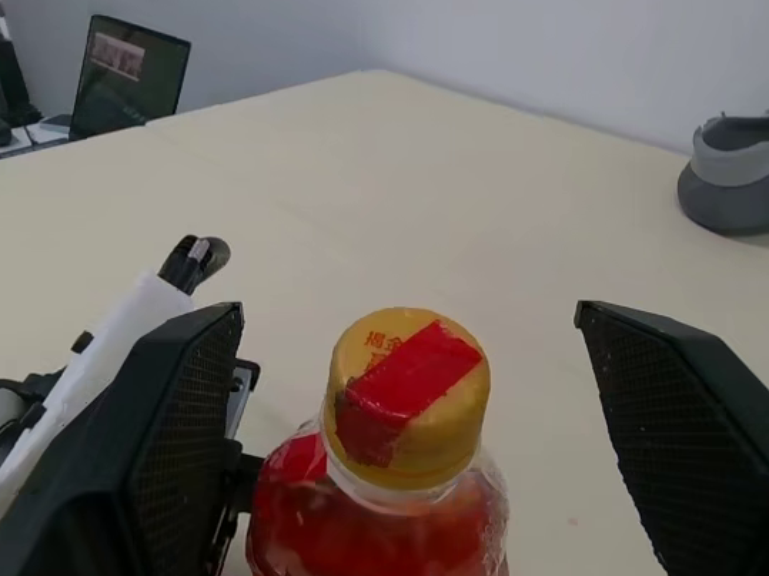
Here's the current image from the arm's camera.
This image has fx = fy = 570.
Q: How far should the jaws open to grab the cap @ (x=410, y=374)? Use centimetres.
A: 2.6 centimetres.
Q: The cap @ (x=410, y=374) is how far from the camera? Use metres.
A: 0.091 metres.
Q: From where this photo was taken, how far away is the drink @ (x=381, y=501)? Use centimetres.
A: 9.7 centimetres.
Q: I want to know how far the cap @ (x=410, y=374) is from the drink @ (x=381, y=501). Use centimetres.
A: 2.4 centimetres.
